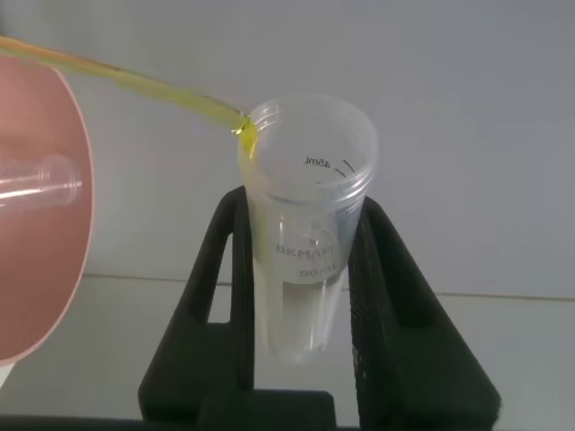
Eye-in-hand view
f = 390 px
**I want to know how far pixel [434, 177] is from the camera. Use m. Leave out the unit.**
0.337

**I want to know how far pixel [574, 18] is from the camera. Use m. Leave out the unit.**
0.270

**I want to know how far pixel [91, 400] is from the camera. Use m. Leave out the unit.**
0.349

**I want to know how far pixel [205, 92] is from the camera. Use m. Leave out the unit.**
0.286

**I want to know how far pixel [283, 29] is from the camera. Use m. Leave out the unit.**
0.265

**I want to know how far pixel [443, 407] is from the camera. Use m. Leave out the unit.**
0.064

